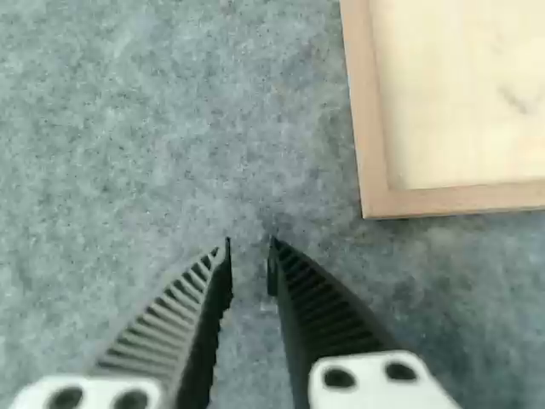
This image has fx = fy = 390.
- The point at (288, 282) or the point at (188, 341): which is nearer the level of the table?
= point at (288, 282)
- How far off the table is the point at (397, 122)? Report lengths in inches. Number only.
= 0.0
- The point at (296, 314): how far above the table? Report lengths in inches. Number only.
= 2.0
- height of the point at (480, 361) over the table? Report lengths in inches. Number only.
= 0.0
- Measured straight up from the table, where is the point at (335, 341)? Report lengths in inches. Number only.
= 2.3
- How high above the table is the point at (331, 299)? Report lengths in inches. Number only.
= 1.8
